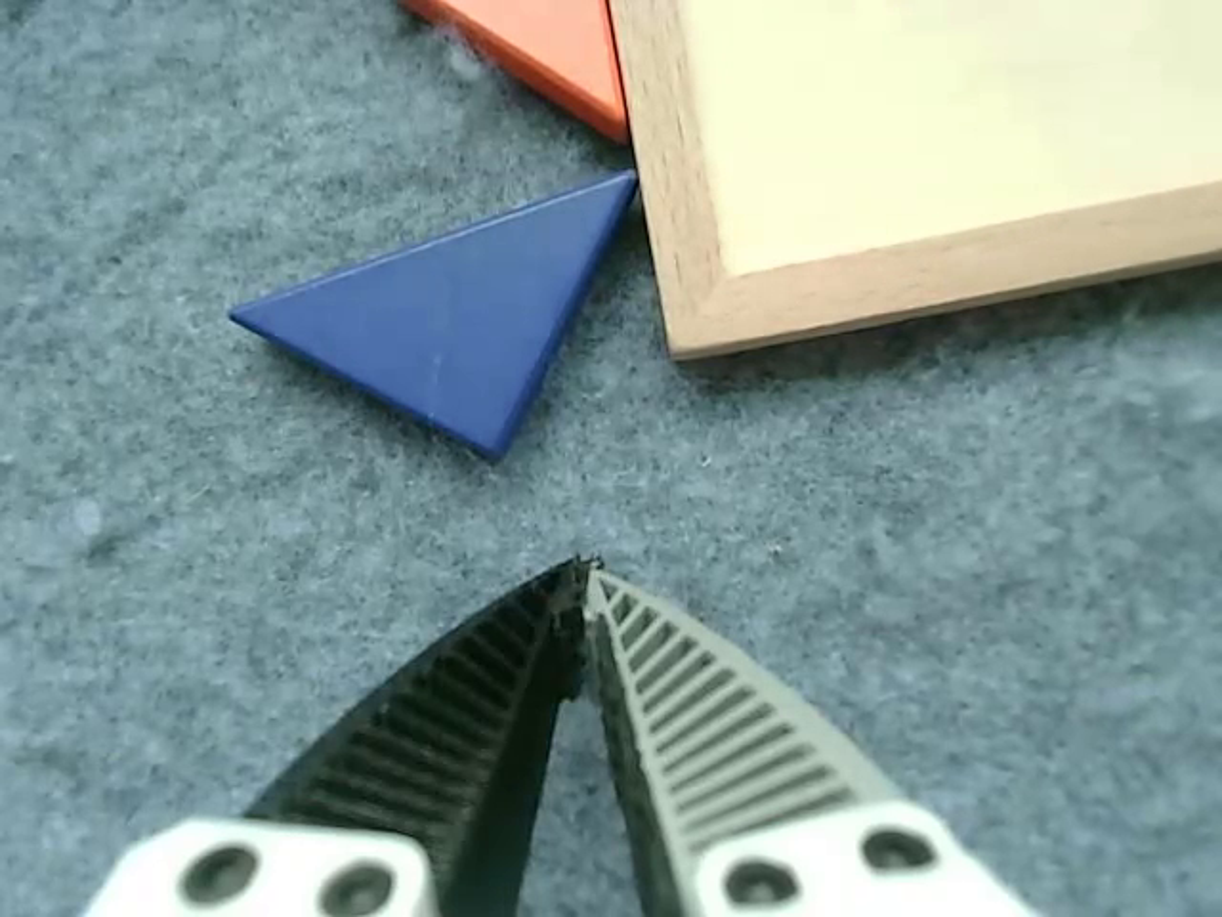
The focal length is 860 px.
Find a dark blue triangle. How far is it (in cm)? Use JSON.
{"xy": [447, 325], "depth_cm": 12.8}
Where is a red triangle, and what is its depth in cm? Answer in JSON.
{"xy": [558, 46], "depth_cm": 12.9}
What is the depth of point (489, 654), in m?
0.11
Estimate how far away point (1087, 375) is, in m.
0.13
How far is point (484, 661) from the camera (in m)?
0.11
